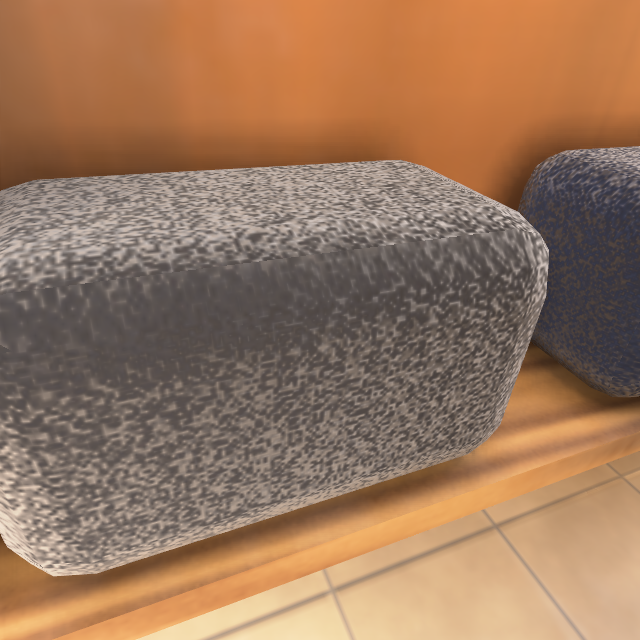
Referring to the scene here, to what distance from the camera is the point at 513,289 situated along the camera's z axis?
0.295 m

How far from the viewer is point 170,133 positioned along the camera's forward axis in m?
0.382

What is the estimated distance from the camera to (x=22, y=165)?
35.5 cm

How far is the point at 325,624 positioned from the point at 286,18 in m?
0.716

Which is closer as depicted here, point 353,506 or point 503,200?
point 353,506

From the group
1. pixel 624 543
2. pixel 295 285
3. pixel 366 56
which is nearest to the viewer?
pixel 295 285

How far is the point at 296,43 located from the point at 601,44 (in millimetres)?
339

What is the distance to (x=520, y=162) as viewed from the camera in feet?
1.752

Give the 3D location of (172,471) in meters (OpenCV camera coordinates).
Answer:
(-0.082, 0.084, 0.260)

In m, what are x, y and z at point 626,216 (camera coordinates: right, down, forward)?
(0.266, -0.090, 0.409)

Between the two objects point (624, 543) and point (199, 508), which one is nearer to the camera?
point (199, 508)

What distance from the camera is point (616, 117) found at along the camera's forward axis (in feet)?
1.815

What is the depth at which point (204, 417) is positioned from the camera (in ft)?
0.815

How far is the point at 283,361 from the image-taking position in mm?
249

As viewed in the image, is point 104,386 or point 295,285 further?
point 295,285

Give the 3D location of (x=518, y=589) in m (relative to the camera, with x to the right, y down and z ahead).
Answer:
(0.297, 0.403, 0.705)

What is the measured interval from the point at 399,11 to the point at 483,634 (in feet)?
2.483

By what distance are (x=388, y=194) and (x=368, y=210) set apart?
3.8cm

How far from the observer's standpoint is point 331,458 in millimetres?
308

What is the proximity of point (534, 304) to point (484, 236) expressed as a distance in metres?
0.061

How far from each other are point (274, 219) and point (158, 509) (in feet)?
0.592

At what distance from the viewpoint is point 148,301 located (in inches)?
8.65

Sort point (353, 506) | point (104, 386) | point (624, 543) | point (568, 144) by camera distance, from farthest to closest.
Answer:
point (624, 543) → point (568, 144) → point (353, 506) → point (104, 386)
